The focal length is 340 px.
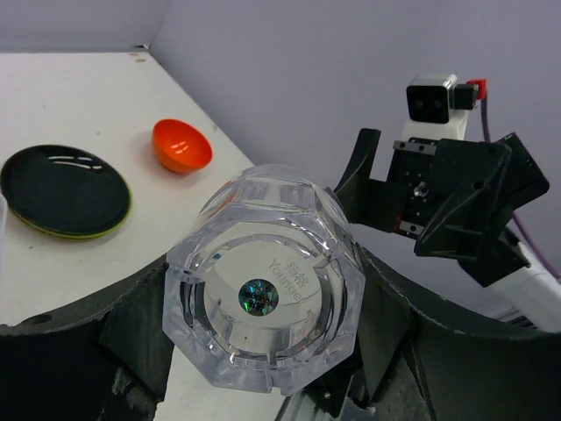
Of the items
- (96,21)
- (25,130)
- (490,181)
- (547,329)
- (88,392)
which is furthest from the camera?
(96,21)

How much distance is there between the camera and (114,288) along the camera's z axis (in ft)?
0.312

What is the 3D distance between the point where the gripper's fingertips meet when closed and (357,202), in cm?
21.6

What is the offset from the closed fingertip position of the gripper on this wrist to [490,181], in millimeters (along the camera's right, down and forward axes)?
(175, -50, 128)

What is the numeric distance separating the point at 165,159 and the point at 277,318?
0.528 m

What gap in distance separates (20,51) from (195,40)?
350mm

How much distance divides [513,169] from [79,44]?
771 millimetres

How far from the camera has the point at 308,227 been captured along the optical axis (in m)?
0.102

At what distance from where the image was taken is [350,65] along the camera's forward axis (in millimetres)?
686

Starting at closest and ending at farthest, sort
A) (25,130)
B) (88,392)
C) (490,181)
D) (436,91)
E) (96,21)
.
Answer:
(88,392)
(490,181)
(436,91)
(25,130)
(96,21)

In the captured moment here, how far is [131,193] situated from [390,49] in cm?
53.5

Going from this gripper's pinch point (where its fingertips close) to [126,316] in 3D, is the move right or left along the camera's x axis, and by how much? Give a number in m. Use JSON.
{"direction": "left", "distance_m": 0.028}

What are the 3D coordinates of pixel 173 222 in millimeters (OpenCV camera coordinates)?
(-185, 15, 557)

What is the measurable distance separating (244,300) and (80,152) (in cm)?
48.6

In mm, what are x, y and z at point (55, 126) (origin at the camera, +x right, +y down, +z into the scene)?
(-355, -133, 521)

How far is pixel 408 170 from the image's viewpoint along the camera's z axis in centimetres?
34.6

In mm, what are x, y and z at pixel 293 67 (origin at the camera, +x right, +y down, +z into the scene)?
(15, -315, 734)

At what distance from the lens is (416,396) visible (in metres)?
0.069

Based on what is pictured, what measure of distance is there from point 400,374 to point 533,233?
0.741 m

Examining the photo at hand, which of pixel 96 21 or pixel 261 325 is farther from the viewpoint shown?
pixel 96 21

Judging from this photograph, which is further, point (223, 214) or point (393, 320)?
point (223, 214)

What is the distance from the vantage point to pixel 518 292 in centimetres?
39.9

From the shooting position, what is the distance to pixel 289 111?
777 mm

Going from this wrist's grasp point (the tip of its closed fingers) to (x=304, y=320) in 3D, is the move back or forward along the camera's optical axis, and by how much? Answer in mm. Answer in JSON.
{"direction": "back", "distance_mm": 39}

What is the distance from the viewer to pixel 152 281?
0.335 feet

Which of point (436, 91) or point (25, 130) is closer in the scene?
point (436, 91)

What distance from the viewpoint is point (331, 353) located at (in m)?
0.110
